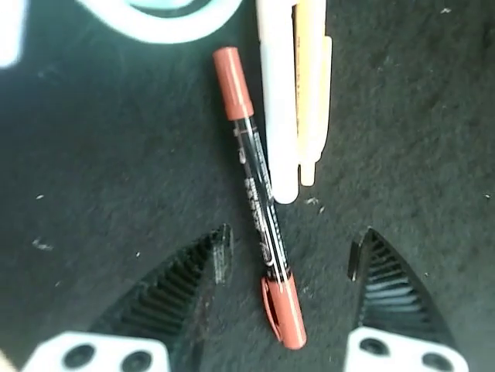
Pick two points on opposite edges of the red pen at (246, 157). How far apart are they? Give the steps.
Physical size ≈ 14.9 cm
Edges: (221, 48), (292, 349)
Size in the image = √((292 − 221)² + (349 − 48)²) = 309 px
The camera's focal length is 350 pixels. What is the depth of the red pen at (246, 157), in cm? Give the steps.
Distance = focal length × physical size ÷ size in the image = 350 × 14.9 ÷ 309 = 16.9 cm
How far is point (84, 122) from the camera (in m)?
0.141
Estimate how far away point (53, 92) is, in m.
0.136
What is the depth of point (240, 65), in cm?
14.0
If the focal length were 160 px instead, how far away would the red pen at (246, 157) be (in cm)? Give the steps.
Distance = focal length × physical size ÷ size in the image = 160 × 14.9 ÷ 309 = 7.7 cm
